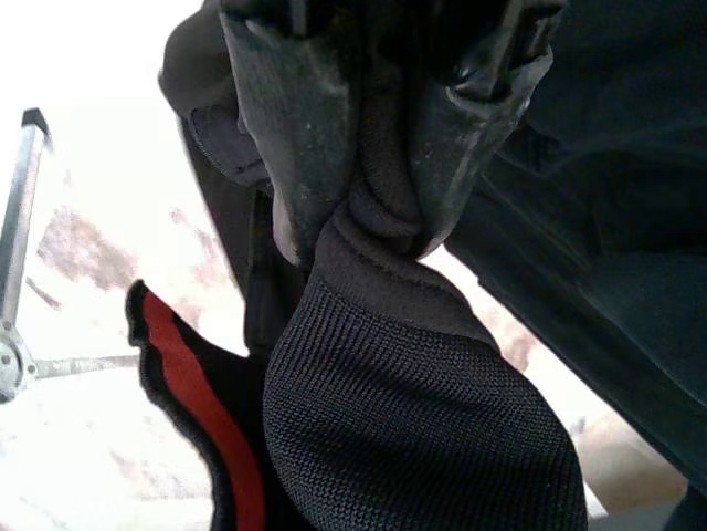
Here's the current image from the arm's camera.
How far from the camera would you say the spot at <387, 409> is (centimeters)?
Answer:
6.8 cm
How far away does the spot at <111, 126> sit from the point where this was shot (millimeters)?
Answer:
617 mm
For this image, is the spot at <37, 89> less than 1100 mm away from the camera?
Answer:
yes
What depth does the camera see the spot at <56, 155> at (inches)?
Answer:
24.4 in
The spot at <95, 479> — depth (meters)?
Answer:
0.915 m
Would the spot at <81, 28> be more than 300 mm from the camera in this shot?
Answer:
yes
